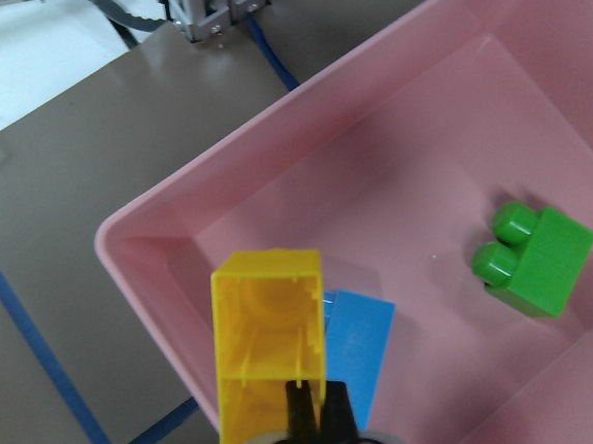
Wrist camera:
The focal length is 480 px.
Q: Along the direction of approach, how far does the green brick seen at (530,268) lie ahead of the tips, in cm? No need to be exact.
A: Around 13 cm forward.
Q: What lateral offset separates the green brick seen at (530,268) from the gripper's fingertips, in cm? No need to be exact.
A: 14 cm right to line up with the green brick seen at (530,268).
